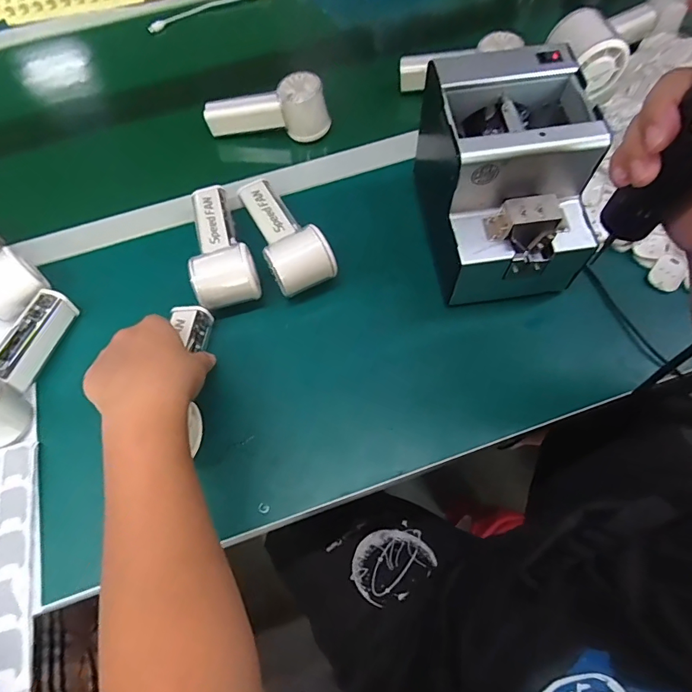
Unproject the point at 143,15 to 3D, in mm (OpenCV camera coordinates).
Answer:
(-320, -522, 715)

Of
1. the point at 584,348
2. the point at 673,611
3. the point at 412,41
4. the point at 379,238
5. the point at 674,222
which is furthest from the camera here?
the point at 412,41

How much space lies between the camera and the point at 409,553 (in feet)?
1.663

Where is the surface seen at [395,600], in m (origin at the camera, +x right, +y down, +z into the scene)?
(0.052, 0.266, 0.473)

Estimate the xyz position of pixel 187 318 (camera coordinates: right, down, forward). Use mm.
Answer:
(-154, -27, 438)

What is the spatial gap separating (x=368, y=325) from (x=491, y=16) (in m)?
0.697

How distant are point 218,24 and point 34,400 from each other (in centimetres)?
62.8

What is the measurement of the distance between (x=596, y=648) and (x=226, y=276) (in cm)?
39.0

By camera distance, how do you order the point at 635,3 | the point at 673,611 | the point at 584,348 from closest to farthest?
the point at 673,611 < the point at 584,348 < the point at 635,3

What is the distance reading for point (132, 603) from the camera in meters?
0.259

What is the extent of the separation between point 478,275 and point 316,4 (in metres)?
0.588

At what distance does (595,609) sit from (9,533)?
0.447 m

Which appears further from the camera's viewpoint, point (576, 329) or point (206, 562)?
point (576, 329)

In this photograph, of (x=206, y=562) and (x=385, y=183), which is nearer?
(x=206, y=562)

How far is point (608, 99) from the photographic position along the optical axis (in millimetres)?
494

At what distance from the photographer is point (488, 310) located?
1.520 feet

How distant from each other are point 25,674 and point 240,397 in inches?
10.33

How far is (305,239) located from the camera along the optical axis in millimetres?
444

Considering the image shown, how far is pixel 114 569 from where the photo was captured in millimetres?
264

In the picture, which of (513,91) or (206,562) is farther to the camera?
(513,91)

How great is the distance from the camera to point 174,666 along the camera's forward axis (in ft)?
0.826

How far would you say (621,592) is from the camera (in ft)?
0.841

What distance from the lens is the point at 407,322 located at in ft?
1.534
